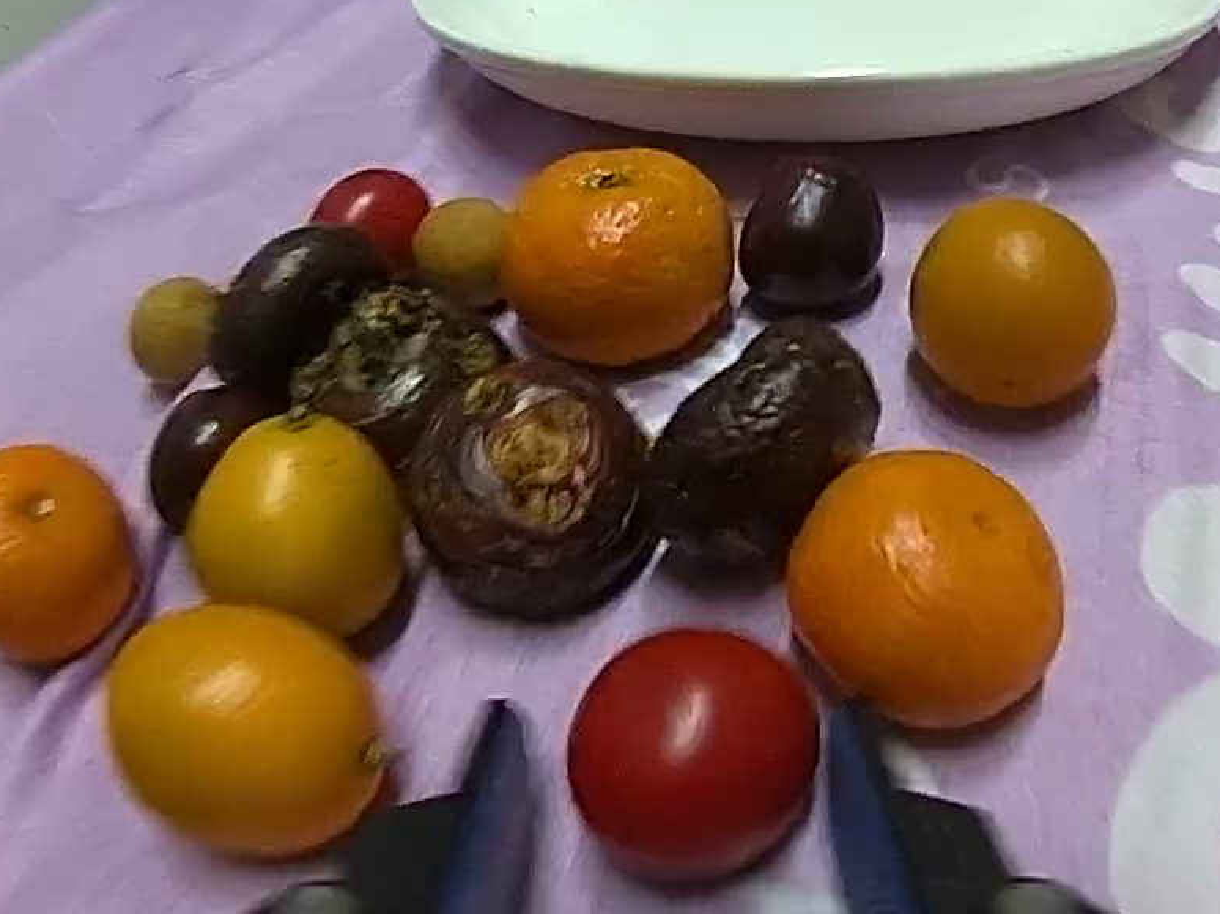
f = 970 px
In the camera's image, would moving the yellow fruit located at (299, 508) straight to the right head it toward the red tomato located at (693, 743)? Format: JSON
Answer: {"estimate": "yes"}
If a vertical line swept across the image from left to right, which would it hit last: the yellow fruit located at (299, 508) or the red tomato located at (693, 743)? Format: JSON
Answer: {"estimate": "the red tomato"}
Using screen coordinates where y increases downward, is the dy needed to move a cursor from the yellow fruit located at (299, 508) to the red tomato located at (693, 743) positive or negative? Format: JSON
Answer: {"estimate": "positive"}
